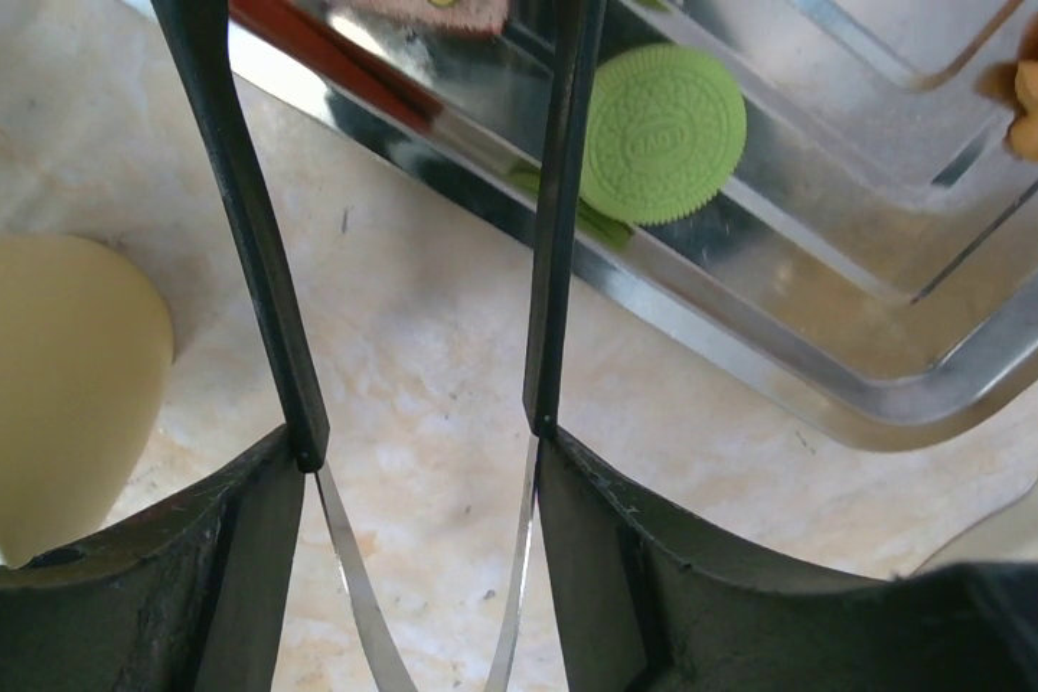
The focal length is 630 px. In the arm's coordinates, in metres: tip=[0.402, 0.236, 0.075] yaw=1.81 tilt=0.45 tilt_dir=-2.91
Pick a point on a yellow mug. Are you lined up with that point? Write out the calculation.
Yellow mug: pixel (2, 335)
Going straight down, the gripper lands at: (422, 345)
Gap right in the picture ~ -0.082 m
Gap up in the picture ~ 0.031 m
Picture right, in the arm's axes = (cos(yaw), sin(yaw)) = (cos(1.81), sin(1.81)) = (-0.237, 0.972)
Picture up, in the arm's axes = (-sin(yaw), cos(yaw)) = (-0.972, -0.237)
Move = gap right * picture right + gap up * picture up = -0.082 * (-0.237, 0.972) + 0.031 * (-0.972, -0.237) = (-0.011, -0.087) m
New position = tip + move = (0.402, 0.236) + (-0.011, -0.087) = (0.391, 0.149) m
Distance to move = sqrt((-0.011)**2 + (-0.087)**2) = 0.088 m
Lined up (within 0.02 m)? 0.088 >= 0.02, so no
